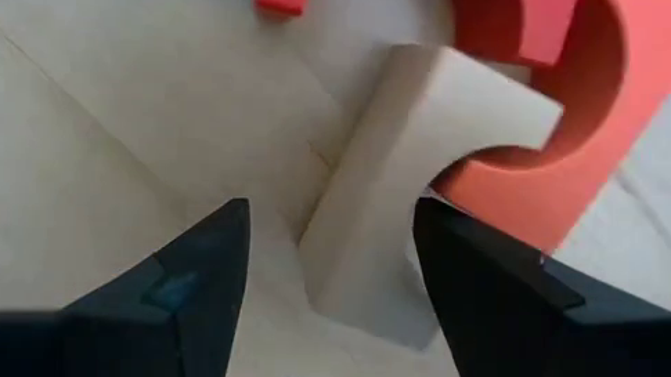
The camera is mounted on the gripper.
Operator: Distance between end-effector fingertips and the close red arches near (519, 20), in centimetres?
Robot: I estimate 5.8 cm.
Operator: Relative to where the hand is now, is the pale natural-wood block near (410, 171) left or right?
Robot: I'd say right.
